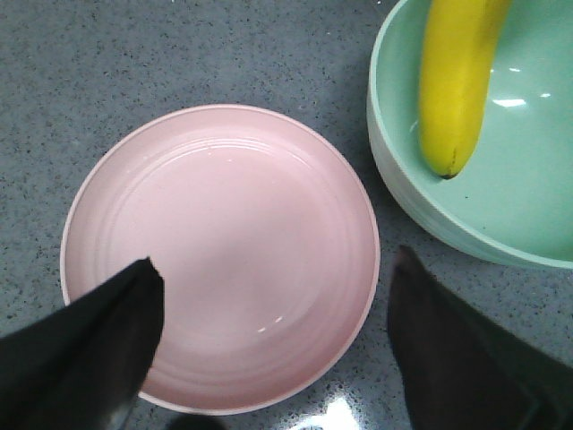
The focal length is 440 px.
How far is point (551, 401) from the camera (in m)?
0.063
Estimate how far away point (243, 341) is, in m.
0.279
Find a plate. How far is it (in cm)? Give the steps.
Location: (247, 210)
Opposite edges: (129, 135), (321, 375)
Size in pixels = √((321 − 129)² + (375 − 135)²) = 307 px
Real size ≈ 19.7 cm
Depth = focal length × real size ÷ size in pixels = 440 × 19.7 ÷ 307 = 28.2 cm
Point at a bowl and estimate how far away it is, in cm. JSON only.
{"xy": [504, 212], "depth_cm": 31.4}
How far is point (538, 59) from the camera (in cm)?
32.7
